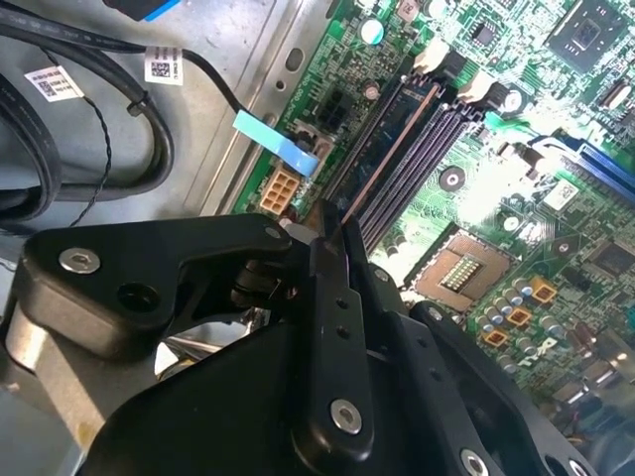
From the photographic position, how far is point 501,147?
17.0 centimetres

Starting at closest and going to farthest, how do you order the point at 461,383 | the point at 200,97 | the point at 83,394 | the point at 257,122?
the point at 83,394
the point at 461,383
the point at 257,122
the point at 200,97

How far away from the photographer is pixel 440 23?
0.145m

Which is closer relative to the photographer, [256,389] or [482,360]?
[256,389]

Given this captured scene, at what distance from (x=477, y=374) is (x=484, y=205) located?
0.110 m

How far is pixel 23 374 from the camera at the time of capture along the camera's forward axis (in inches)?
2.83

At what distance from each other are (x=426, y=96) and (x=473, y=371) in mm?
103

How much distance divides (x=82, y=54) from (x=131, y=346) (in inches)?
4.91

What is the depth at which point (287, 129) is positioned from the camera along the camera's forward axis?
16.2 centimetres

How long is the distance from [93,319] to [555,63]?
0.588ft

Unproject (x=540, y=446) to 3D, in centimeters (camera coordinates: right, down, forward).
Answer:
(4.5, 4.2, 7.8)

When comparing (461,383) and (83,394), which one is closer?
(83,394)

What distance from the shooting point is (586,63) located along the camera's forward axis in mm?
154

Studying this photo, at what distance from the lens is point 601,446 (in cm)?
19.8

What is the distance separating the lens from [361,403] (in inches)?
2.59

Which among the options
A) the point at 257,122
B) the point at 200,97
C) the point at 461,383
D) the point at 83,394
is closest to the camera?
the point at 83,394

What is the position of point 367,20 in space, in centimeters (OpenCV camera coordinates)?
(1.9, -8.0, 14.3)

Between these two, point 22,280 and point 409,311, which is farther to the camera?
point 409,311

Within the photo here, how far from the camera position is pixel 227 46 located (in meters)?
0.160

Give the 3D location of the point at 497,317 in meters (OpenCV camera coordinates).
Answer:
(0.097, 0.043, 0.210)

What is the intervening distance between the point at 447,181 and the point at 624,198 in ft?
0.291

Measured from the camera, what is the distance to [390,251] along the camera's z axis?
195 mm
